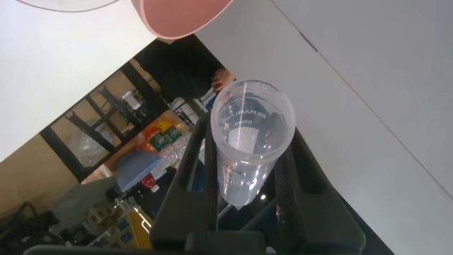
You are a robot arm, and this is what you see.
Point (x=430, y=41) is 0.258 meters above the table.
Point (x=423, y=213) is 0.542 meters above the table.
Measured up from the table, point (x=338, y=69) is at 0.229 meters.
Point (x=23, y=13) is 0.000 meters above the table.
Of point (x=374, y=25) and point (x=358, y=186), point (x=374, y=25) is lower.
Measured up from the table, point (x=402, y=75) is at 0.279 meters.
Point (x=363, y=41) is 0.215 meters above the table.
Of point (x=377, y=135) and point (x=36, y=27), point (x=377, y=135) is higher.
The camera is 0.181 meters above the table.
